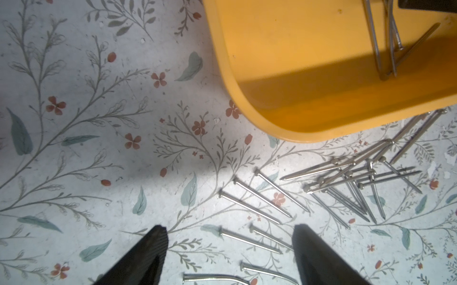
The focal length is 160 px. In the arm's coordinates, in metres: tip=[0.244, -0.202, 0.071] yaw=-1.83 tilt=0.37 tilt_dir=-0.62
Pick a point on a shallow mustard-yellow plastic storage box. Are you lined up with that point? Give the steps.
Shallow mustard-yellow plastic storage box: at (305, 86)
Spot straight below the gripper: (219, 190)
Gap right in the image: about 0.079 m
Gap up in the image: about 0.091 m
Image right, in the arm's axes = (cos(yaw), sin(yaw)) = (cos(-1.83), sin(-1.83)) = (-0.256, -0.967)
Image up, in the arm's axes = (-sin(yaw), cos(yaw)) = (0.967, -0.256)
Move = gap right * image right + gap up * image up = 0.079 * (-0.256, -0.967) + 0.091 * (0.967, -0.256) = (0.068, -0.100) m
Target = tip + move = (0.244, -0.202) + (0.068, -0.100) = (0.312, -0.302) m
Length of the move = sqrt(0.068^2 + (-0.100)^2) = 0.121 m
Lined up (within 0.02 m)? 0.121 >= 0.02, so no
